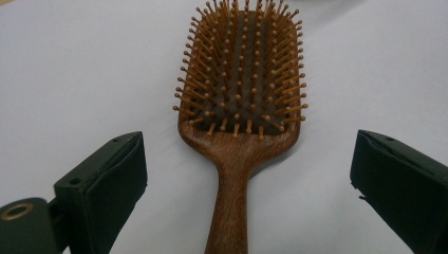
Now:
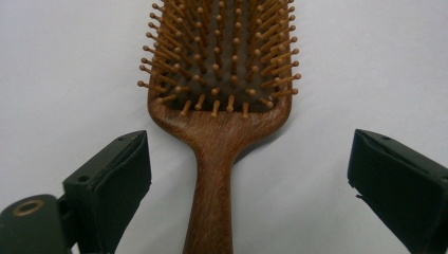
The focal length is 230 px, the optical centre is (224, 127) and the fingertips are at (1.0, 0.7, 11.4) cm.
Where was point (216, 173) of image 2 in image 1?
[235, 185]
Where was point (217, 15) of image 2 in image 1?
[239, 55]
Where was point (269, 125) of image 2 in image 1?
[281, 146]
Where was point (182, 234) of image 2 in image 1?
[204, 237]
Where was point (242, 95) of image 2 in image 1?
[258, 120]
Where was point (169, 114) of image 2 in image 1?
[196, 134]
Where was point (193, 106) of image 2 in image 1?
[218, 127]
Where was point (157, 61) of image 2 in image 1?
[190, 91]
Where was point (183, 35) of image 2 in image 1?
[211, 70]
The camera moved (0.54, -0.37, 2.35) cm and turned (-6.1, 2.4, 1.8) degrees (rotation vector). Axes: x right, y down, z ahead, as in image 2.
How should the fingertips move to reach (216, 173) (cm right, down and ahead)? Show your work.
In image 1: (235, 185)
Lens distortion: small
Corrected for the turn = (235, 185) rotated by (6.1, -2.4, -1.8) degrees = (227, 159)
Shift in y = 159 - 173 = -14 px
Pixels from centre = 159 - 127 = 32 px
Depth = (focal length * move down - pixels from centre * move ahead) / shift = (230 * (-0.37) - 32 * 2.35) / (-14) = (-85.1 - 75.2) / (-14) = -160.3 / (-14) = 11.5 cm
Right of the camera = (x - centre x) * depth / focal length = (216 - 224) * 11.5 / 230 = -0.4 cm
Down from the camera = (y - centre y) * depth / focal length = (173 - 127) * 11.5 / 230 = 2.3 cm
From the fingertips = (right, down, depth) - fingertips = (-0.4, 2.3, 11.5) - (1.0, 0.7, 11.4) = (-1.4, 1.6, 0.1) cm
Would closing now pinch that exact spot? maybe
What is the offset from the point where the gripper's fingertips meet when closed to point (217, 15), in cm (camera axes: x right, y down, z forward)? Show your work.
In image 1: (239, 55)
Lens distortion: small, but the point shifts too little to triangulate reliably
Estimated depth ~ 12.8 cm
Right of the camera = (x - centre x) * depth / focal length = (217 - 224) * 12.8 / 230 = -0.4 cm
Down from the camera = (y - centre y) * depth / focal length = (15 - 127) * 12.8 / 230 = -6.2 cm
From the fingertips = (right, down, depth) - fingertips = (-0.4, -6.2, 12.8) - (1.0, 0.7, 11.4) = (-1.4, -6.9, 1.4) cm
Would closing now pinch that exact spot? no
